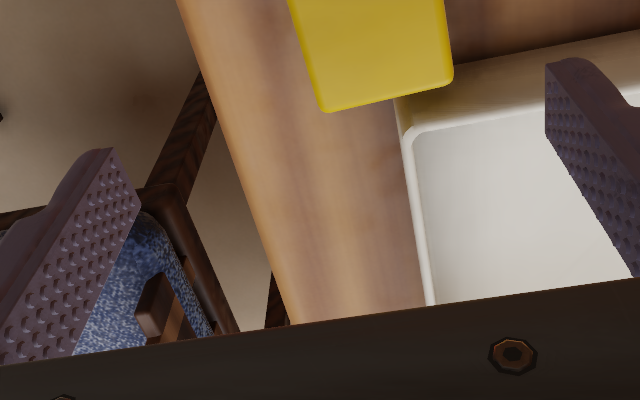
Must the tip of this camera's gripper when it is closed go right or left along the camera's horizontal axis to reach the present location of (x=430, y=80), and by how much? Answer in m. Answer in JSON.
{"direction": "right", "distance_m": 0.037}

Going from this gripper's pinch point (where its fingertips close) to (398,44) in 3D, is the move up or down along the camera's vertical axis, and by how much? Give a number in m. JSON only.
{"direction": "up", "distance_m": 0.036}

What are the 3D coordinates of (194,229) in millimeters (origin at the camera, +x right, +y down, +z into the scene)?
(-149, 35, 685)

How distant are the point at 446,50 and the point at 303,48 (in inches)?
1.91

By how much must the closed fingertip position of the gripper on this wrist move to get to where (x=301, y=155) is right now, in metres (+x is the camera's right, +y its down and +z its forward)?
(-0.010, -0.006, 0.127)

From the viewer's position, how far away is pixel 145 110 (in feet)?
3.570

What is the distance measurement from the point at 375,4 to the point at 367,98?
0.033 meters

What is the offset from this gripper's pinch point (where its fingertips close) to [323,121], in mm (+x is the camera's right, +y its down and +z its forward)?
(0, -20, 116)

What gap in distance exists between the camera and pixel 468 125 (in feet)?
0.863

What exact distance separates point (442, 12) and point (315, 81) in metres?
0.048

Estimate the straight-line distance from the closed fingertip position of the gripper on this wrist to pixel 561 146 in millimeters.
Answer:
58

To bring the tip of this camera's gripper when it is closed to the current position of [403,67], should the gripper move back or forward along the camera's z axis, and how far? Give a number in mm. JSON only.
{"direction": "forward", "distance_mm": 47}

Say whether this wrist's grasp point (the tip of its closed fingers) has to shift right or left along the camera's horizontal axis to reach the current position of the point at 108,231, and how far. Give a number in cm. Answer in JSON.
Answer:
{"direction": "left", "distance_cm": 5.4}

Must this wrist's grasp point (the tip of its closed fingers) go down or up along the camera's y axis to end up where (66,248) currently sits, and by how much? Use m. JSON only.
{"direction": "down", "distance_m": 0.026}

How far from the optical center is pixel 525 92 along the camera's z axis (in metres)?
0.214

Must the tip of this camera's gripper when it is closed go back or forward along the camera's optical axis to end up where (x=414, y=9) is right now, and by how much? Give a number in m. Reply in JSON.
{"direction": "forward", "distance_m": 0.036}

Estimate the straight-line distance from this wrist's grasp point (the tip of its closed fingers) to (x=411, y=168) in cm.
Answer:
7.9

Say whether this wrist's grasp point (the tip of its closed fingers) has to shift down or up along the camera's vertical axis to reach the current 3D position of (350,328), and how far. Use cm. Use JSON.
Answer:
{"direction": "down", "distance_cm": 3.1}

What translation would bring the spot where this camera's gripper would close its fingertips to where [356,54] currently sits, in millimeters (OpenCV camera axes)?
(11, -34, 45)

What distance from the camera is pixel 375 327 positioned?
6.5 cm
